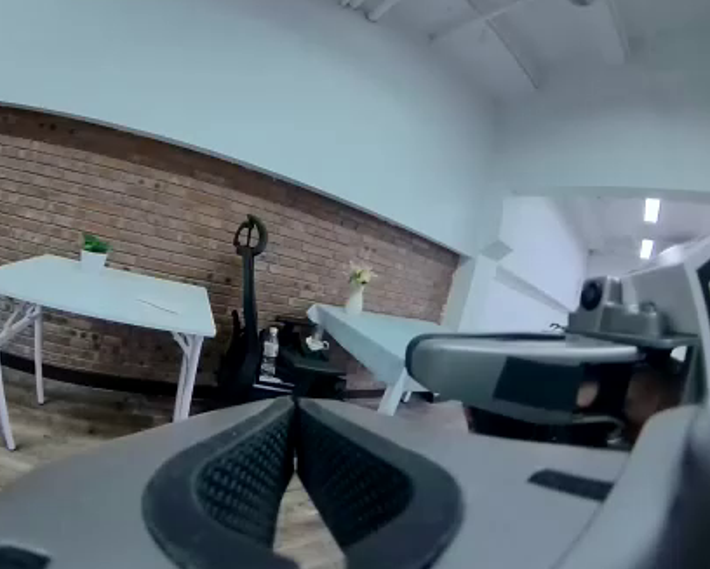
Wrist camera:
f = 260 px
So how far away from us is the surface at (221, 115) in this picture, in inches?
41.0

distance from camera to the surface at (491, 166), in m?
2.434

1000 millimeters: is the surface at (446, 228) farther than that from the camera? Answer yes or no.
Yes

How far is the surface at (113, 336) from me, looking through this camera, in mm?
1060

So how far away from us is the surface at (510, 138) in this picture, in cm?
236.0

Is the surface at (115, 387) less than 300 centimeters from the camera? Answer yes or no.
Yes

